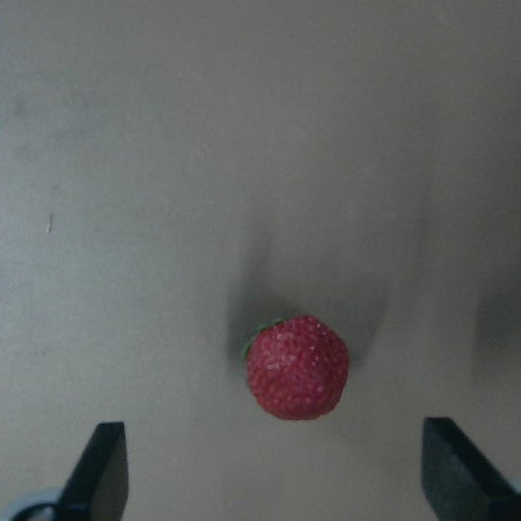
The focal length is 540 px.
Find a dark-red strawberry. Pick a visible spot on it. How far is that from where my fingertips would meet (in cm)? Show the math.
Where the fingertips would meet: pixel (271, 438), depth ≈ 16.0 cm
Dark-red strawberry: pixel (296, 356), depth ≈ 15.7 cm
Forward = object depth − fingertip depth = 15.7 − 16.0 = -0.3 cm
Right of the fingertips ≈ 0.7 cm
Down from the fingertips ≈ -2.5 cm
Distance = √(forward² + right² + down²) = √((-0.3)² + 0.7² + (-2.5)²) = 2.6 cm
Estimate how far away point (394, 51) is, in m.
0.163
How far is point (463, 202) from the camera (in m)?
0.171
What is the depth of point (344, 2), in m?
0.161
